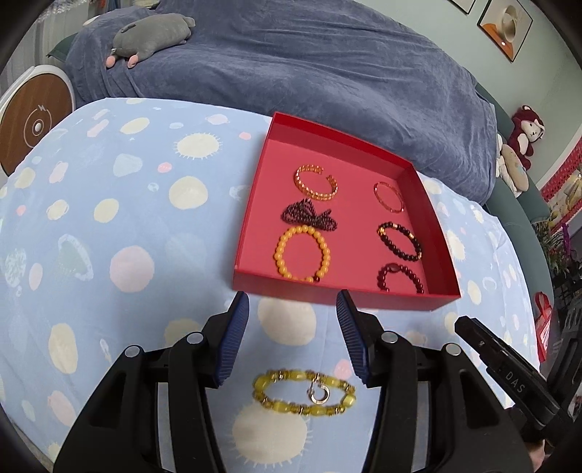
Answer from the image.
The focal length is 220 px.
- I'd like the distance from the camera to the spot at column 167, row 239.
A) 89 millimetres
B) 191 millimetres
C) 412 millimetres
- B
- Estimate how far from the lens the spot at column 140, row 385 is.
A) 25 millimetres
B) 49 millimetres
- B
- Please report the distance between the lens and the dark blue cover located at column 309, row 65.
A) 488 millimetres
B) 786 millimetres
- B
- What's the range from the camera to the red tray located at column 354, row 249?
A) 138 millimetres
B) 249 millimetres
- B
